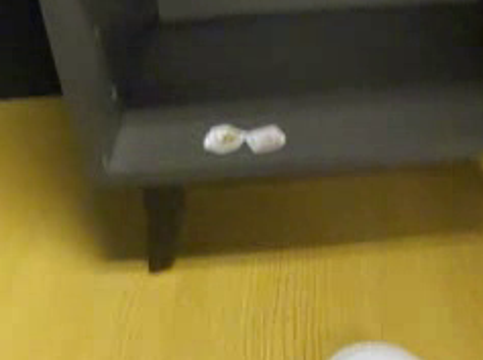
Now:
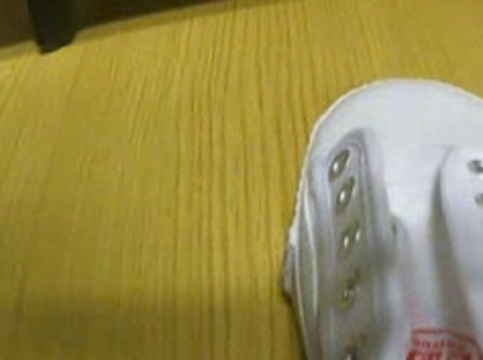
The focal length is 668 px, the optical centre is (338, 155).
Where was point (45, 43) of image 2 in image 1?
[154, 267]
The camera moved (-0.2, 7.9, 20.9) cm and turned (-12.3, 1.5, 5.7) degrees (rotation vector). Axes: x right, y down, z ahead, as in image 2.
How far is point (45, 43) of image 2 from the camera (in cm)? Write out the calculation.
In image 1: (154, 267)
Lens distortion: too large to triangulate
Depth ≈ 34.2 cm
